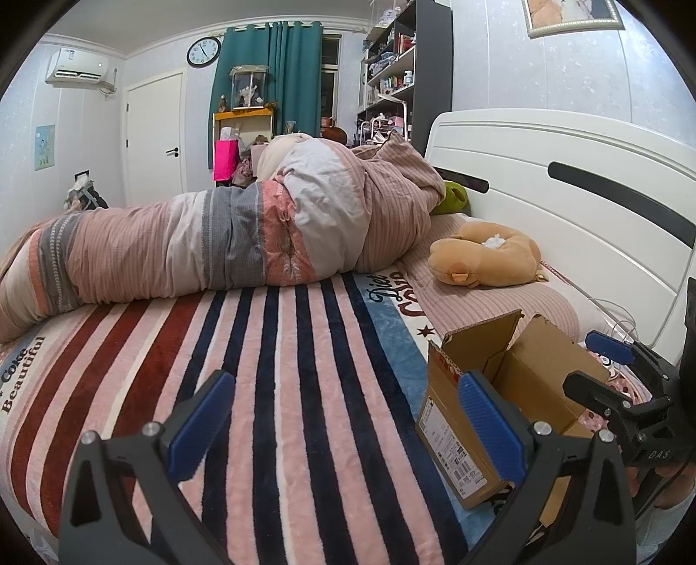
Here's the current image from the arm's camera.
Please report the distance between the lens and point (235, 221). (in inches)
It's about 21.9 inches away.
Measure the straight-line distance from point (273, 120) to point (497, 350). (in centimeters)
~284.0 centimeters
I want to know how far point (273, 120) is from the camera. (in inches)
Around 88.1 inches.
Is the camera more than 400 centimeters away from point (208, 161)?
no
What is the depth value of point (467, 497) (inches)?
Its depth is about 8.5 inches.
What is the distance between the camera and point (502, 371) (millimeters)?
326 millimeters.
